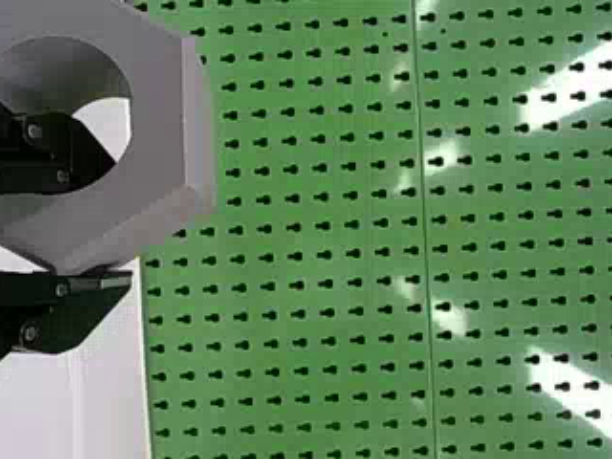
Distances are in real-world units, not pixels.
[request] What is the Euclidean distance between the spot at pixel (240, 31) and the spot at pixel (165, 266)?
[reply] The distance from the spot at pixel (240, 31) to the spot at pixel (165, 266) is 426 millimeters.
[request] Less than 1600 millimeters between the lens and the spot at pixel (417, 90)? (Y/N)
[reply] Y.
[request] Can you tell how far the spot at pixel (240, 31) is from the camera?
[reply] The camera is separated from the spot at pixel (240, 31) by 709 millimeters.
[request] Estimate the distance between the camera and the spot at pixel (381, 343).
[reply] The camera is separated from the spot at pixel (381, 343) by 701 millimeters.
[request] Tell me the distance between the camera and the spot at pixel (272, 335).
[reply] The spot at pixel (272, 335) has a depth from the camera of 703 millimeters.
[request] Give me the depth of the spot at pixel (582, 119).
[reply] From the lens, the spot at pixel (582, 119) is about 705 millimeters away.
